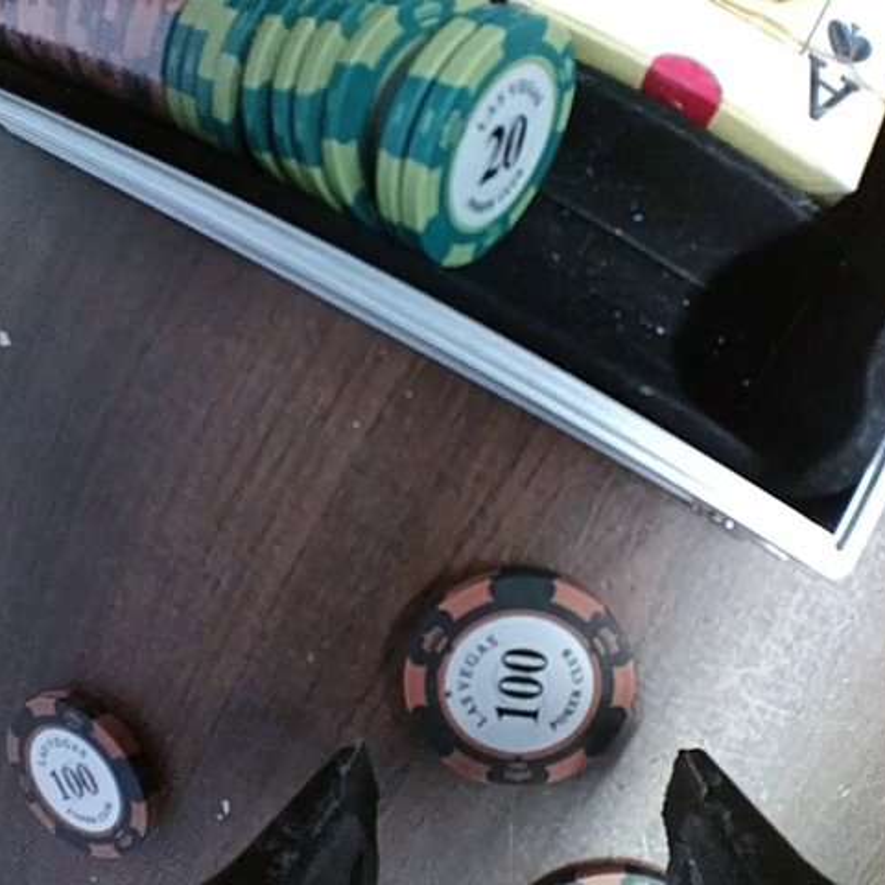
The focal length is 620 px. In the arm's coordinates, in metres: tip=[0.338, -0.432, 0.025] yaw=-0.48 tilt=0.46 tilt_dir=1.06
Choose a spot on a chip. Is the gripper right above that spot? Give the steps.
Chip: pixel (520, 673)
Where the gripper would land: (519, 759)
Offset right in the picture ≈ 0.001 m
Offset up in the picture ≈ 0.016 m
Picture right, in the arm's axes = (cos(yaw), sin(yaw)) = (cos(-0.48), sin(-0.48)) = (0.887, -0.462)
Picture up, in the arm's axes = (-sin(yaw), cos(yaw)) = (0.462, 0.887)
Move = offset right × picture right + offset up × picture up = 0.001 × (0.887, -0.462) + 0.016 × (0.462, 0.887) = (0.008, 0.014) m
Goal = tip + move = (0.338, -0.432) + (0.008, 0.014) = (0.346, -0.418) m
Distance to move = √(0.008² + 0.014²) = 0.016 m
Lined up (within 0.02 m)? 0.016 < 0.02, so yes
